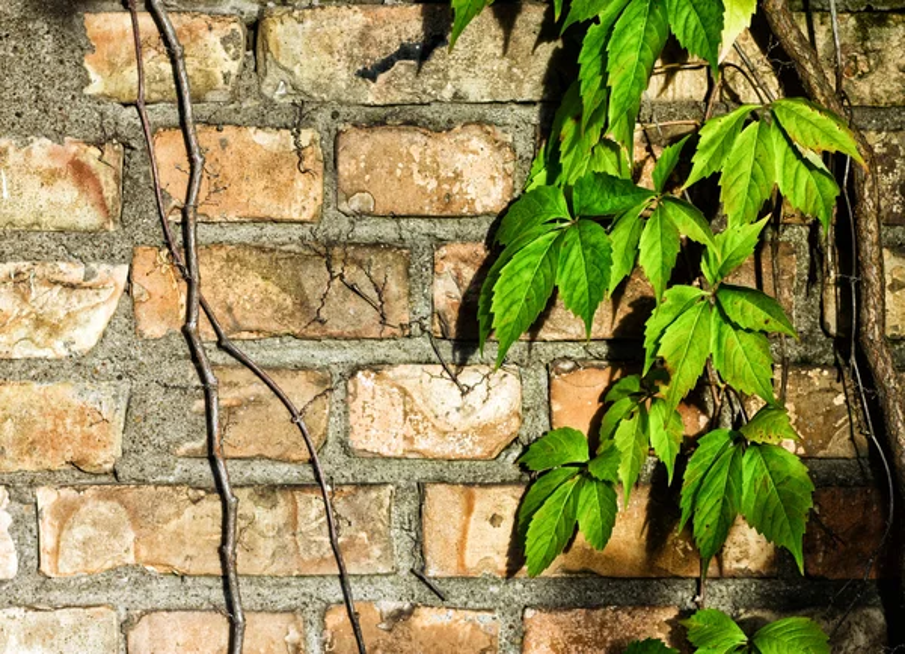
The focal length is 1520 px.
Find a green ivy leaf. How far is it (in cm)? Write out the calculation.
Location: (524, 290)
Edges: (496, 363), (549, 232)
Size in pixels = √((549 − 496)² + (363 − 232)²) = 141 px
Actual size ≈ 9.6 cm
Distance = focal length × actual size / size in pixels = 1520 × 9.6 / 141 = 103.5 cm
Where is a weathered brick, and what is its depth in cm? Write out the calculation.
Location: (199, 528)
Edges: (39, 528), (386, 531)
Size in pixels = √((386 − 39)² + (531 − 528)²) = 347 px
Actual size ≈ 25.2 cm
Distance = focal length × actual size / size in pixels = 1520 × 25.2 / 347 = 110.4 cm
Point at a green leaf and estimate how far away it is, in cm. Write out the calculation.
Location: (777, 496)
Edges: (762, 445), (803, 573)
Size in pixels = √((803 − 762)² + (573 − 445)²) = 134 px
Actual size ≈ 9.3 cm
Distance = focal length × actual size / size in pixels = 1520 × 9.3 / 134 = 105.5 cm
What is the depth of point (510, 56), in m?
1.09
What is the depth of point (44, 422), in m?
1.09
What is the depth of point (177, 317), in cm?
109.8
